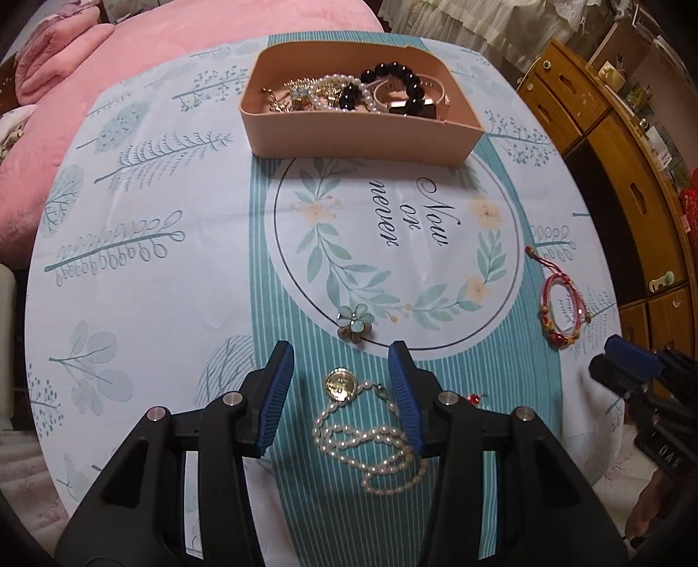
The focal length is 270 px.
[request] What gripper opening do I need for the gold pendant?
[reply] The breadth of the gold pendant is about 0.019 meters.
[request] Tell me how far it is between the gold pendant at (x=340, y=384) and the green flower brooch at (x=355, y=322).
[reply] The distance separating the gold pendant and the green flower brooch is roughly 0.038 meters.
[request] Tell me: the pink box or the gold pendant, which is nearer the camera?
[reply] Measured from the camera, the closer of the pink box and the gold pendant is the gold pendant.
